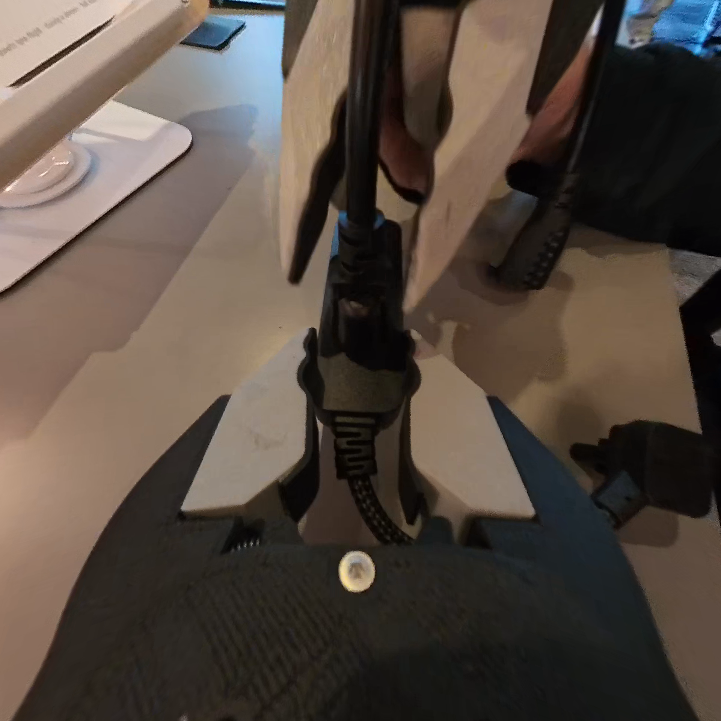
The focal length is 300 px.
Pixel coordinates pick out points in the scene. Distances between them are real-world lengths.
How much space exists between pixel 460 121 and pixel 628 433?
0.446ft

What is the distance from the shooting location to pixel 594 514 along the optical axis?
0.203ft

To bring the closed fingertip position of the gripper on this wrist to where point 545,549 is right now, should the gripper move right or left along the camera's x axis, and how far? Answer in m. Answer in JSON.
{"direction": "right", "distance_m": 0.035}

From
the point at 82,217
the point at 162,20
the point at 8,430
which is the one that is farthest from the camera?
the point at 82,217

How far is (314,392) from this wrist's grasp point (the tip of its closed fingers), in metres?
0.052

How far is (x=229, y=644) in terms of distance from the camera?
0.042 metres

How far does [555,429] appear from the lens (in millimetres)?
165

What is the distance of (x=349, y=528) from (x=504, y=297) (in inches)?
6.71

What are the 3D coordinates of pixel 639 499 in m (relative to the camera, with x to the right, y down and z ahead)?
(0.106, 0.053, 0.115)

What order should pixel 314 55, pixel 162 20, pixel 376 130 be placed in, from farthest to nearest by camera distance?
pixel 162 20 > pixel 314 55 > pixel 376 130

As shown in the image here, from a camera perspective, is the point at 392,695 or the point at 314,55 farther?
the point at 314,55

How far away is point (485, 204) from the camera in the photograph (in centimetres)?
24.2

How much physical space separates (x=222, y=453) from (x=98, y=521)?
13.6 centimetres

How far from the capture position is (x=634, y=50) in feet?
0.596

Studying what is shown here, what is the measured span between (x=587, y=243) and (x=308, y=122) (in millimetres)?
222

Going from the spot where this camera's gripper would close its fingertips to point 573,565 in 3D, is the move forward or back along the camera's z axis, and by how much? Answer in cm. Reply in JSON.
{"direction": "back", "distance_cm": 9.8}

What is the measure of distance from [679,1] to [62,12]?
3.808 meters

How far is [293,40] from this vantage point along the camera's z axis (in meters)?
0.099

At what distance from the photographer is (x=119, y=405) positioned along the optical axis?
176 millimetres

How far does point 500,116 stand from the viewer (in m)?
0.086

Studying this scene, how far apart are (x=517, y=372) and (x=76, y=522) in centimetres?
24.8

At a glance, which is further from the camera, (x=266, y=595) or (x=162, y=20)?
(x=162, y=20)

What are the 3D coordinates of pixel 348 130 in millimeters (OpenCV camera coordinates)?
(-3, -53, 70)

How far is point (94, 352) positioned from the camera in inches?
7.53

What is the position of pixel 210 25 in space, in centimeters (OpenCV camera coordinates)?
(-19.1, -42.6, 38.5)

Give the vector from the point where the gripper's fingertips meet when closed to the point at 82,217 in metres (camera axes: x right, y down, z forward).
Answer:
(-0.220, -0.099, 0.087)

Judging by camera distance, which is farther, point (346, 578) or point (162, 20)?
point (162, 20)
